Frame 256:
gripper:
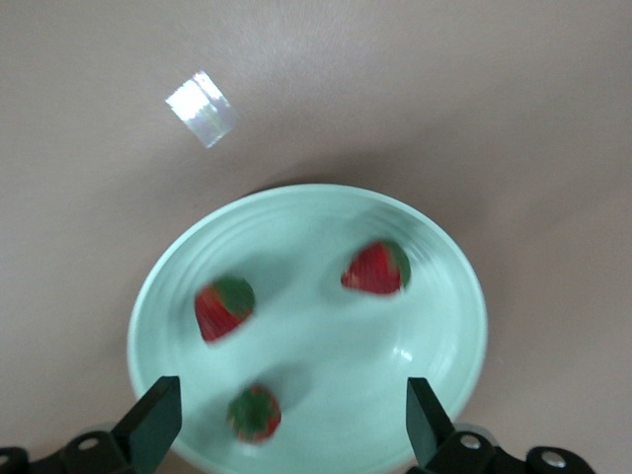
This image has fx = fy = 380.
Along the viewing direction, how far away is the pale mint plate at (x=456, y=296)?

It's 22.2 cm away.

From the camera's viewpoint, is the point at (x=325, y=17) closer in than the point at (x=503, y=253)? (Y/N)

Y

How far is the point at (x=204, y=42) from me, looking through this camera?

18.3 cm from the camera.

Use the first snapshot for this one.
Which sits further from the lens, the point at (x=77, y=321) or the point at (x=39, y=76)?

My answer is the point at (x=77, y=321).

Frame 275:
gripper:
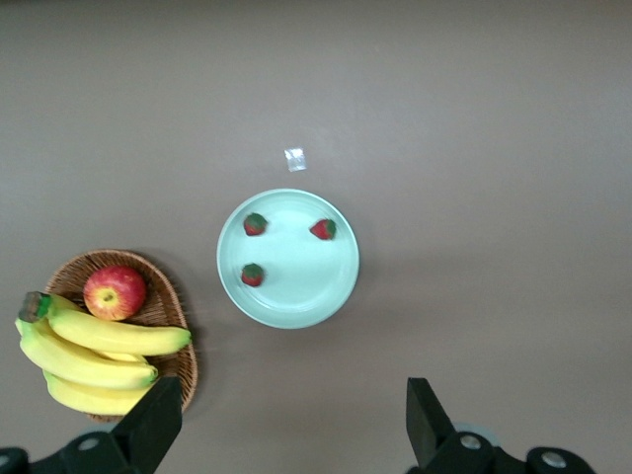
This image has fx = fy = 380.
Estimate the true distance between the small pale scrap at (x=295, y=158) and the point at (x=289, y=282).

The distance is about 17.9 cm.

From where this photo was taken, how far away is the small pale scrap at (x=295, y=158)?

I'd say 54.3 cm.

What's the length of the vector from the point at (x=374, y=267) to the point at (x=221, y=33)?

39.2 cm or so.

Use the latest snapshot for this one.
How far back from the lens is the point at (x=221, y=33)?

Looks like 52.4 cm.

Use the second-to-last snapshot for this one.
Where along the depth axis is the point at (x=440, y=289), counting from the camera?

Approximately 22.5 cm.

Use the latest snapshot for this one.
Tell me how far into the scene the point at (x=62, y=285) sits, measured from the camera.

54.9 cm.

